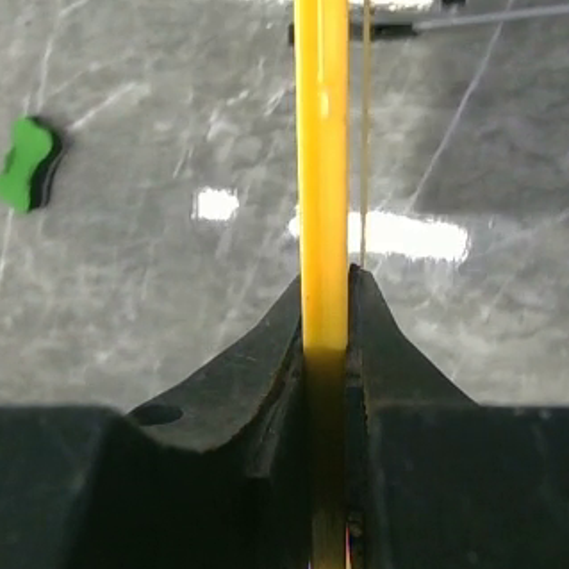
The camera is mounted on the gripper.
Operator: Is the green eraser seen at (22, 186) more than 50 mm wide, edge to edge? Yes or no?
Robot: no
